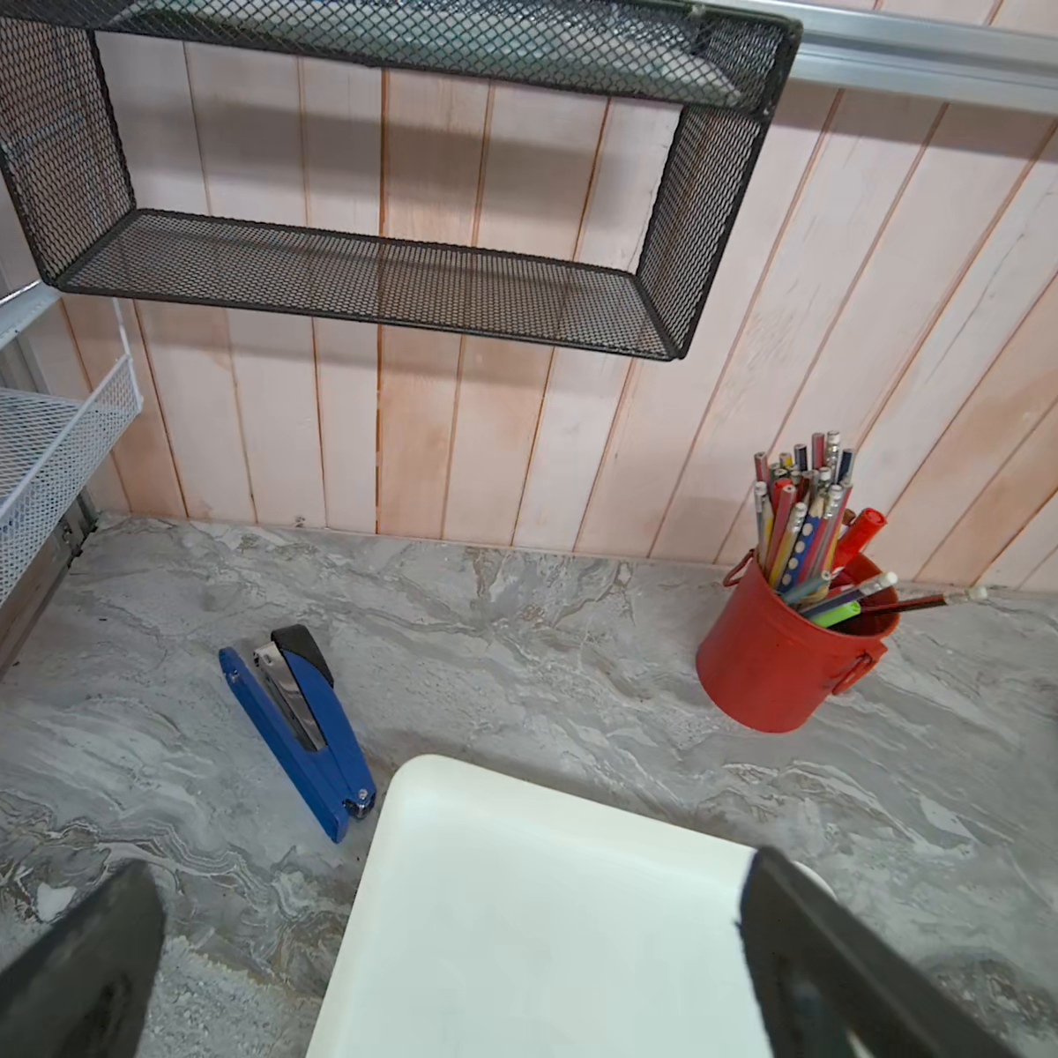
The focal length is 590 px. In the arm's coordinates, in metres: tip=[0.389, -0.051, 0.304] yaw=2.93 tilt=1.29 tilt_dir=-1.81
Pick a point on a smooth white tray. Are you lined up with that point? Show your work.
Smooth white tray: pixel (545, 912)
Spot straight below the gripper: below the picture
Error right in the picture ≈ 0.080 m
Error up in the picture ≈ 0.080 m
Picture right, in the arm's axes = (cos(yaw), sin(yaw)) = (cos(2.93), sin(2.93)) = (-0.978, 0.210)
Picture up, in the arm's axes = (-sin(yaw), cos(yaw)) = (-0.210, -0.978)
Move = error right × picture right + error up × picture up = 0.080 × (-0.978, 0.210) + 0.080 × (-0.210, -0.978) = (-0.095, -0.061) m
New position = tip + move = (0.389, -0.051) + (-0.095, -0.061) = (0.294, -0.112) m
Length of the move = √((-0.095)² + (-0.061)²) = 0.113 m
Lined up (within 0.02 m)? 0.113 ≥ 0.02, so no
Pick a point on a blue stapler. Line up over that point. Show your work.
Blue stapler: pixel (298, 714)
Spot straight below the gripper: below the picture
Error right in the picture ≈ -0.081 m
Error up in the picture ≈ 0.183 m
Picture right, in the arm's axes = (cos(yaw), sin(yaw)) = (cos(2.93), sin(2.93)) = (-0.978, 0.210)
Picture up, in the arm's axes = (-sin(yaw), cos(yaw)) = (-0.210, -0.978)
Move = error right × picture right + error up × picture up = -0.081 × (-0.978, 0.210) + 0.183 × (-0.210, -0.978) = (0.041, -0.196) m
New position = tip + move = (0.389, -0.051) + (0.041, -0.196) = (0.430, -0.247) m
Length of the move = √(0.041² + (-0.196)²) = 0.200 m
Lined up before the move (within 0.02 m)? 0.200 ≥ 0.02, so no
